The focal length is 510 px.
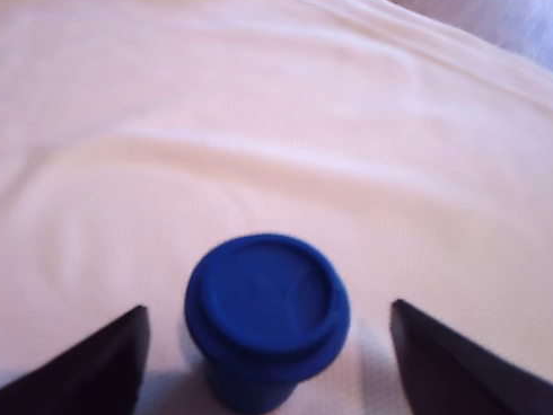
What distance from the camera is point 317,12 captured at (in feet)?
0.98

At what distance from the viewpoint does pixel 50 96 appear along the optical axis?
0.691ft

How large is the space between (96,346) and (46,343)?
50 millimetres

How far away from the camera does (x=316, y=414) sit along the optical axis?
0.14 m

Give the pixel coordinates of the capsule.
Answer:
(266,319)

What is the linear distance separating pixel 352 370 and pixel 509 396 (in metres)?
0.07

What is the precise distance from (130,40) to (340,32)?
0.12 meters

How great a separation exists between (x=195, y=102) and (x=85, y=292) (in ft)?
0.34

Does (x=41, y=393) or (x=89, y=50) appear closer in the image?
(x=41, y=393)

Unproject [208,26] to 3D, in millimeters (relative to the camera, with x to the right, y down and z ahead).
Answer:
(-36, -96, 267)

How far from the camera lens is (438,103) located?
0.840 ft

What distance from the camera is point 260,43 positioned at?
26.7 centimetres

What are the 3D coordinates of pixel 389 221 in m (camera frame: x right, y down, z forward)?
(0.043, 0.005, 0.198)

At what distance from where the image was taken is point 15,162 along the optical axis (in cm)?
18.5

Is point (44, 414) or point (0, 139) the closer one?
point (44, 414)

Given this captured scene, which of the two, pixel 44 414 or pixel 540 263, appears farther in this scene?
pixel 540 263

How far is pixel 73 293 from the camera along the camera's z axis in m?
0.16

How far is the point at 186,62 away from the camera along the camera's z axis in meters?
0.24
